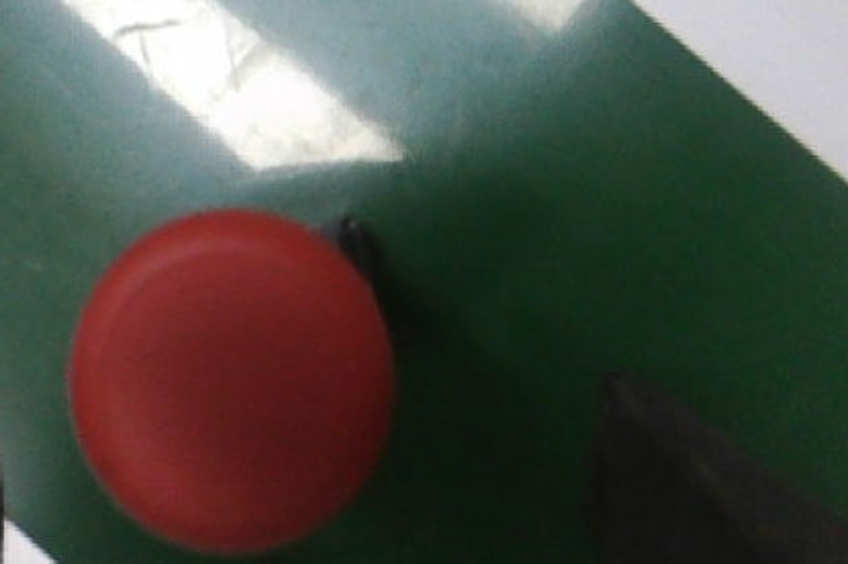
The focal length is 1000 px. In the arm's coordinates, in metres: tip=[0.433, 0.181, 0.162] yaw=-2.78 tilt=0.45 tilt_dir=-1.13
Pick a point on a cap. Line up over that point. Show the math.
Cap: at (231, 381)
Going straight down, the gripper lands at: (317, 460)
Offset right in the image ~ -0.009 m
Offset up in the image ~ 0.010 m
Image right, in the arm's axes = (cos(yaw), sin(yaw)) = (cos(-2.78), sin(-2.78)) = (-0.935, -0.354)
Image up, in the arm's axes = (-sin(yaw), cos(yaw)) = (0.354, -0.935)
Move = offset right * image right + offset up * image up = -0.009 * (-0.935, -0.354) + 0.010 * (0.354, -0.935) = (0.012, -0.006) m
New position = tip + move = (0.433, 0.181) + (0.012, -0.006) = (0.445, 0.175) m
Length of the move = sqrt(0.012**2 + (-0.006)**2) = 0.013 m
Already lined up (within 0.02 m)? 0.013 < 0.02, so yes
